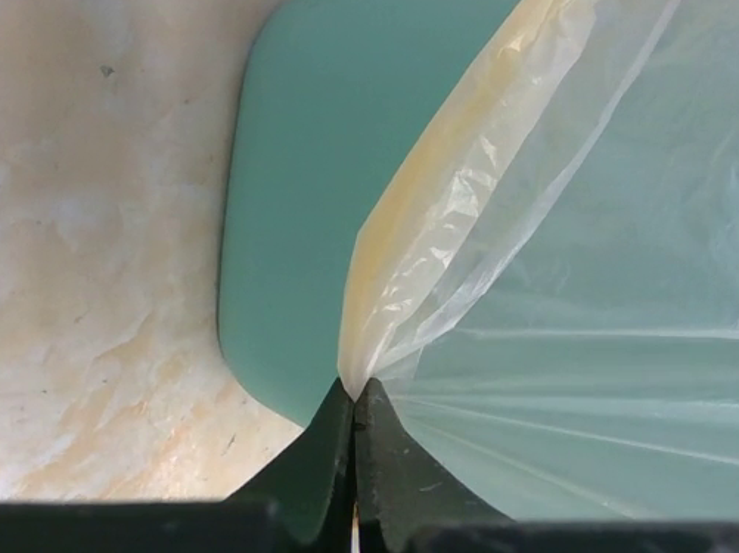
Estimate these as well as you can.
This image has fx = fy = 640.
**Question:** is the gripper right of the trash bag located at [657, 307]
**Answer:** no

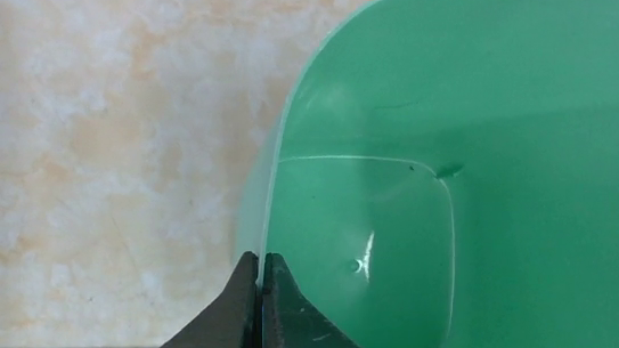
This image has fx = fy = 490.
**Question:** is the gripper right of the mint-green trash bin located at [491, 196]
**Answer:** no

